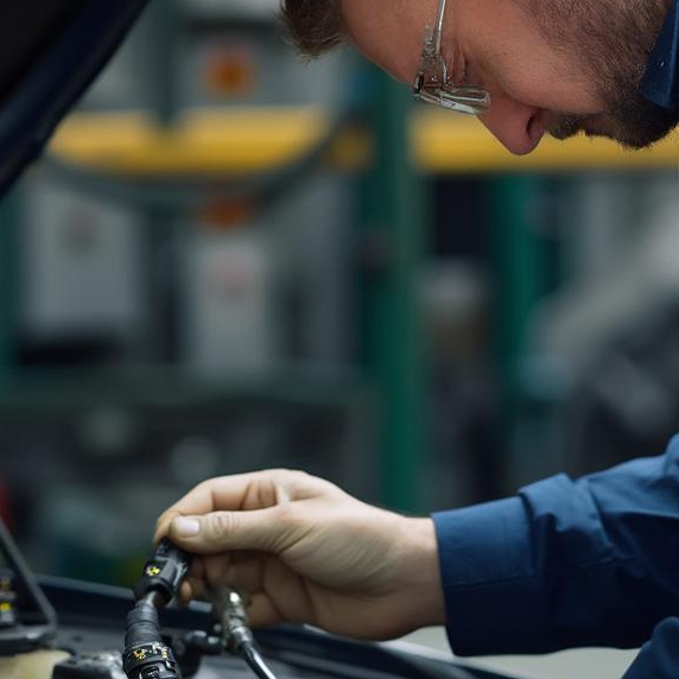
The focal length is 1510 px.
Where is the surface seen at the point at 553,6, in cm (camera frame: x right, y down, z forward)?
(17, -27, 124)

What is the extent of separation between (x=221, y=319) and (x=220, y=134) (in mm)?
664

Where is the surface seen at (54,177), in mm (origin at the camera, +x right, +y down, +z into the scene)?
(-893, -506, 4719)

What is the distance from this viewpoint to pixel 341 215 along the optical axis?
576 centimetres

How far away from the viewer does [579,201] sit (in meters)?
6.30

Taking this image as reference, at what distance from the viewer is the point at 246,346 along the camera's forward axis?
5.46 m

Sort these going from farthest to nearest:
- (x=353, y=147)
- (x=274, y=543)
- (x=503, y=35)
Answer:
(x=353, y=147) → (x=274, y=543) → (x=503, y=35)

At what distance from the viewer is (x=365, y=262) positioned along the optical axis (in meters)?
4.51

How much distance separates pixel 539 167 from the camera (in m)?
5.72

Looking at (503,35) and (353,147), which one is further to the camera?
(353,147)

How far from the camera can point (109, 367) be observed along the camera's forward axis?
18.6 ft

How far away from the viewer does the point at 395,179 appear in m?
4.45

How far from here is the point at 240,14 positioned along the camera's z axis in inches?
217

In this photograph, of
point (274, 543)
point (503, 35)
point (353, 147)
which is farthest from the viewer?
point (353, 147)

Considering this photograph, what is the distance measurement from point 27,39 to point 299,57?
299 millimetres

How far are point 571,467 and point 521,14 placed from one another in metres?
4.41

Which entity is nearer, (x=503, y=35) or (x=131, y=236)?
(x=503, y=35)

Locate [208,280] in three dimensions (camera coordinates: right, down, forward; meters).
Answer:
(-0.48, -0.21, 5.47)

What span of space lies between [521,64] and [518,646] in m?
0.60

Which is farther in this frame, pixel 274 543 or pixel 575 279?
pixel 575 279

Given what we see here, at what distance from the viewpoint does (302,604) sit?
1574 mm

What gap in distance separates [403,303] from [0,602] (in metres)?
3.00

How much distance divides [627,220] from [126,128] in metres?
2.13
